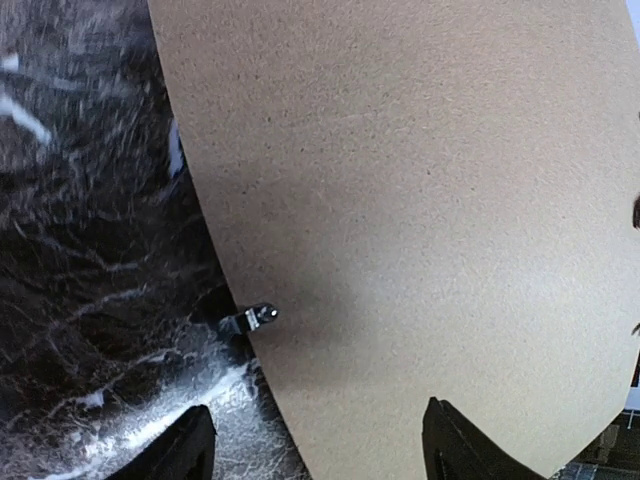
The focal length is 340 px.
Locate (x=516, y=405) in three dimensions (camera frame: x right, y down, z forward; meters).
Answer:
(0.140, 0.112, 0.187)

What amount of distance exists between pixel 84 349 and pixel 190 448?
6.4cm

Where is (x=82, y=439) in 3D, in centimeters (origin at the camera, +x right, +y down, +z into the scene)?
(-9.1, 7.9, 9.9)

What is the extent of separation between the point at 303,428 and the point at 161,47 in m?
0.19

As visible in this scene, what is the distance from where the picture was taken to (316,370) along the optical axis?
0.15m

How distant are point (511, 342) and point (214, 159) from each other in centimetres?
19.8

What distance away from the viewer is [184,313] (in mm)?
131

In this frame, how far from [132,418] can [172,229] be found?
0.262ft

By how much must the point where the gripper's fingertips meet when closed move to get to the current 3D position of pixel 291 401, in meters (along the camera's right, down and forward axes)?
(-0.012, 0.021, 0.057)

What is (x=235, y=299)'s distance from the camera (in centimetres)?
14.1

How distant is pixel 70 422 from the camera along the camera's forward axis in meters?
0.10

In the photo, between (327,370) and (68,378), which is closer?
(68,378)

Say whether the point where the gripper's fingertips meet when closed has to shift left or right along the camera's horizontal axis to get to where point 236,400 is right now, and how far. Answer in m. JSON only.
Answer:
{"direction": "left", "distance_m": 0.036}

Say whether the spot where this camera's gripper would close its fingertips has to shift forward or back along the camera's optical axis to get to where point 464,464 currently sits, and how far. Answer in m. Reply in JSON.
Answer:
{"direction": "back", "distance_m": 0.030}

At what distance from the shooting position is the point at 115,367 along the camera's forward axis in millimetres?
112

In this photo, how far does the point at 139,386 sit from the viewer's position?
4.59 inches

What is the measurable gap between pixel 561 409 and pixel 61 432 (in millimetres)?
326

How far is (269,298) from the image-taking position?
14.5cm

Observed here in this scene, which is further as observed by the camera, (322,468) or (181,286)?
(322,468)

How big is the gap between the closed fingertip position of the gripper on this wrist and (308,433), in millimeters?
73

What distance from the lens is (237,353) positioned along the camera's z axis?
0.468ft

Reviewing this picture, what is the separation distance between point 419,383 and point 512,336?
0.236 feet

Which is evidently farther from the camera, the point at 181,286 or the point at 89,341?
the point at 181,286

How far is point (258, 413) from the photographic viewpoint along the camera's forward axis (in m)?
0.15

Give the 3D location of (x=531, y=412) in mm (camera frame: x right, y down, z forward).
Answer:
(160, 124, 192)
